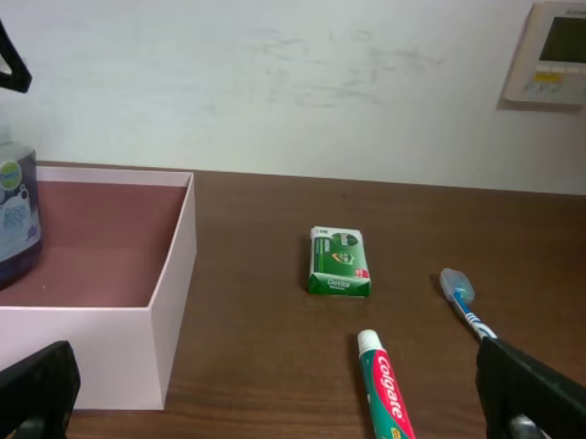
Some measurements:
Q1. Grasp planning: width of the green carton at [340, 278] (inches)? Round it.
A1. To grasp the green carton at [340, 278], the gripper must open about 2 inches.

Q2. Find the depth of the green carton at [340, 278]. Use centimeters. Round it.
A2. In this image, the depth of the green carton at [340, 278] is roughly 37 centimeters.

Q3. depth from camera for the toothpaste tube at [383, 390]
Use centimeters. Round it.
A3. From where the picture was taken, the toothpaste tube at [383, 390] is about 27 centimeters away.

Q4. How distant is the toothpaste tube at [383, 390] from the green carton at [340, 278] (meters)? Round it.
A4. Measured point to point, the green carton at [340, 278] and the toothpaste tube at [383, 390] are 0.12 meters apart.

